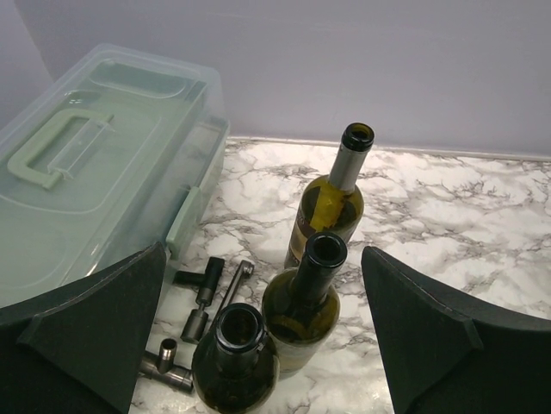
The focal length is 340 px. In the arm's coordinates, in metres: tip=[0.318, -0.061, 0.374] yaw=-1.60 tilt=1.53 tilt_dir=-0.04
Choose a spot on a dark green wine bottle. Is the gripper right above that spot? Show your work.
Dark green wine bottle: pixel (236, 362)
Where the gripper would land: (253, 312)
Offset right in the picture ≈ -0.008 m
Offset up in the picture ≈ -0.022 m
Picture right, in the arm's axes = (cos(yaw), sin(yaw)) = (cos(-1.60), sin(-1.60)) = (-0.029, -1.000)
Picture up, in the arm's axes = (-sin(yaw), cos(yaw)) = (1.000, -0.029)
Move = offset right * picture right + offset up * picture up = -0.008 * (-0.029, -1.000) + (-0.022) * (1.000, -0.029) = (-0.022, 0.009) m
New position = tip + move = (0.318, -0.061) + (-0.022, 0.009) = (0.296, -0.052) m
Length of the move = sqrt((-0.022)^2 + 0.009^2) = 0.024 m
Lined up (within 0.02 m)? 0.024 >= 0.02, so no
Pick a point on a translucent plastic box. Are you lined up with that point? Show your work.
Translucent plastic box: pixel (112, 159)
Where the gripper would land: (253, 312)
Offset right in the picture ≈ -0.157 m
Offset up in the picture ≈ 0.193 m
Picture right, in the arm's axes = (cos(yaw), sin(yaw)) = (cos(-1.60), sin(-1.60)) = (-0.029, -1.000)
Picture up, in the arm's axes = (-sin(yaw), cos(yaw)) = (1.000, -0.029)
Move = offset right * picture right + offset up * picture up = -0.157 * (-0.029, -1.000) + 0.193 * (1.000, -0.029) = (0.198, 0.151) m
New position = tip + move = (0.318, -0.061) + (0.198, 0.151) = (0.516, 0.090) m
Length of the move = sqrt(0.198^2 + 0.151^2) = 0.249 m
Lined up (within 0.02 m)? 0.249 >= 0.02, so no
